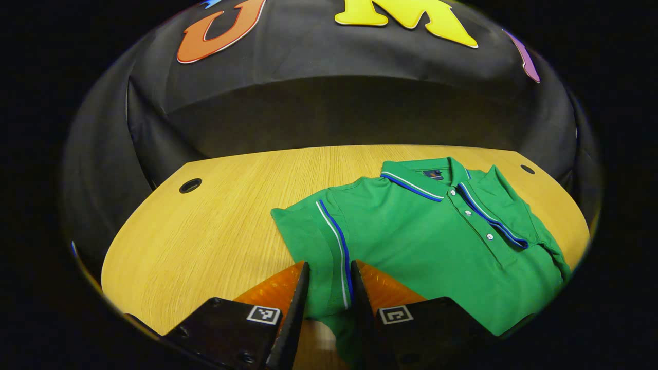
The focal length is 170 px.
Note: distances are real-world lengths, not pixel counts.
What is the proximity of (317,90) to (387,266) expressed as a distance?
0.329 m

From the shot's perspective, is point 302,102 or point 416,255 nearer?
point 416,255

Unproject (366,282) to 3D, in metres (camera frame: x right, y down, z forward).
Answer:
(0.026, 0.074, 0.095)

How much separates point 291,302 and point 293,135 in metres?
0.333

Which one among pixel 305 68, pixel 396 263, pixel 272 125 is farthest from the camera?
pixel 272 125

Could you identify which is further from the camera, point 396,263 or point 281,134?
point 281,134

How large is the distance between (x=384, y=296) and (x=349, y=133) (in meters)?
0.329

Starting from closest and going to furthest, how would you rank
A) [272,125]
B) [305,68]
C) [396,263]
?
[396,263]
[305,68]
[272,125]

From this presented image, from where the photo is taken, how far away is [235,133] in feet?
1.021

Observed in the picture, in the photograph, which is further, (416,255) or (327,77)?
(327,77)

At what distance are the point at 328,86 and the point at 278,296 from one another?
343mm

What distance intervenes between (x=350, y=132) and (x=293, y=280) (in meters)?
0.320

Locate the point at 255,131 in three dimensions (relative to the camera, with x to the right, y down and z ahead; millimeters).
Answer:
(-160, -141, 312)

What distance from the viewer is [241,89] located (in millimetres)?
239

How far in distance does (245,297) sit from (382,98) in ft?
1.240

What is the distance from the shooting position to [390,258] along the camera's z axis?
136mm

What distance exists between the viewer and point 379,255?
142mm

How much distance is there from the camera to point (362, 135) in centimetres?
33.5

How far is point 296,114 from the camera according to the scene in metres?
0.294

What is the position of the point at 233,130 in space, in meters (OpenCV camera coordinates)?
(-0.215, -0.148, 0.305)

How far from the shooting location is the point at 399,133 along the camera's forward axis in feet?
1.074

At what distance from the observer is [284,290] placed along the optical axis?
0.084 metres

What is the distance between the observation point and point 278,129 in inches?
12.40
